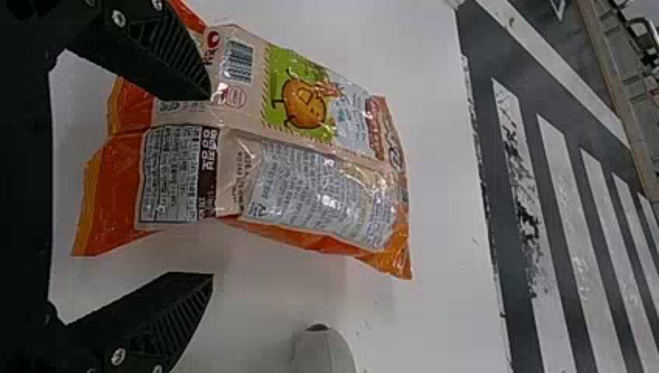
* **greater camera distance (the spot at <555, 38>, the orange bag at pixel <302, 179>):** the spot at <555, 38>
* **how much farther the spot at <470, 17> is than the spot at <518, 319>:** 0.90 meters
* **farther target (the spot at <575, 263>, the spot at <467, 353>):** the spot at <575, 263>
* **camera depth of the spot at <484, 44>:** 2.74 meters
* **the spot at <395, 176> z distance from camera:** 0.27 meters
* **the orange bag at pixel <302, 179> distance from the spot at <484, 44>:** 3.04 meters
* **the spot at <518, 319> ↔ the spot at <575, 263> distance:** 1.09 meters
